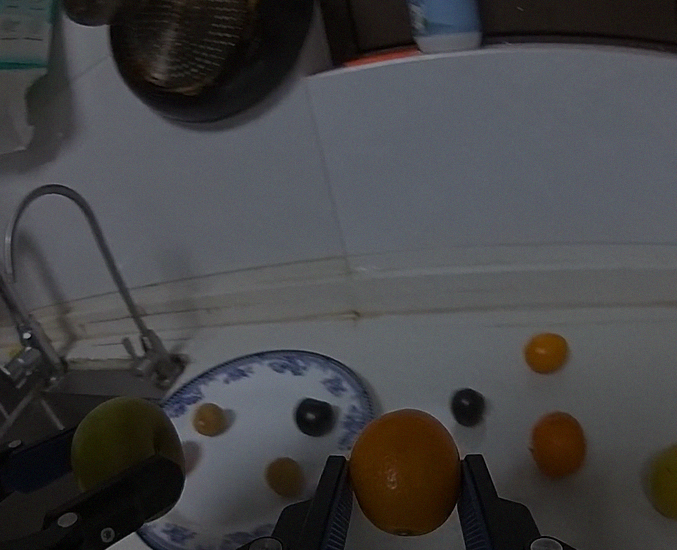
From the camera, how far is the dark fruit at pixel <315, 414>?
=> About 11.8 inches.
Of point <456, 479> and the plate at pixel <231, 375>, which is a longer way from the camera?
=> The plate at pixel <231, 375> is deeper.
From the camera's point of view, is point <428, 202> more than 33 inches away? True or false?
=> False.
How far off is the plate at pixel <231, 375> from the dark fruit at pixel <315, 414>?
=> Approximately 5.0 inches.
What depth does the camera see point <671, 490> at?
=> 6.0 inches from the camera.
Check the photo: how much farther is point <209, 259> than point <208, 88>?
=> Roughly 5.4 inches farther from the camera.
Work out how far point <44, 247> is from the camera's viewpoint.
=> 22.4 inches, roughly.
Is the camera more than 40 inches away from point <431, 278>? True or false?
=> False.
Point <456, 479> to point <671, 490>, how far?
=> 6.5 inches or so.
